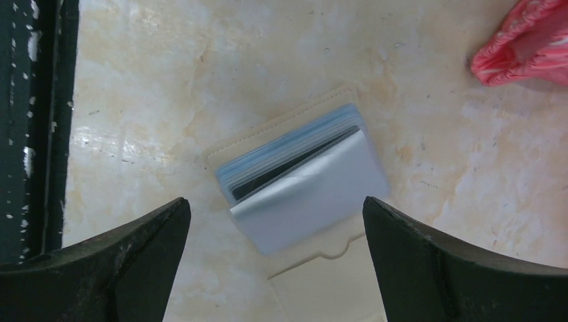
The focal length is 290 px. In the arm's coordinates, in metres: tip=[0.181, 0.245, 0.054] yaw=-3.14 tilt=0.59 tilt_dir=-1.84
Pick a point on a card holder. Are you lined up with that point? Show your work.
Card holder: pixel (301, 188)
Spot straight below the gripper: (270, 187)
Error right in the image: about 0.019 m
Error up in the image: about -0.002 m
Image right, in the arm's axes = (cos(yaw), sin(yaw)) = (cos(-3.14), sin(-3.14)) = (-1.000, -0.002)
Image up, in the arm's axes = (-sin(yaw), cos(yaw)) = (0.002, -1.000)
Move = error right * image right + error up * image up = 0.019 * (-1.000, -0.002) + (-0.002) * (0.002, -1.000) = (-0.019, 0.002) m
New position = tip + move = (0.181, 0.245) + (-0.019, 0.002) = (0.162, 0.247) m
Distance to move = sqrt((-0.019)^2 + 0.002^2) = 0.019 m
Lined up (within 0.02 m)? 0.019 < 0.02, so yes
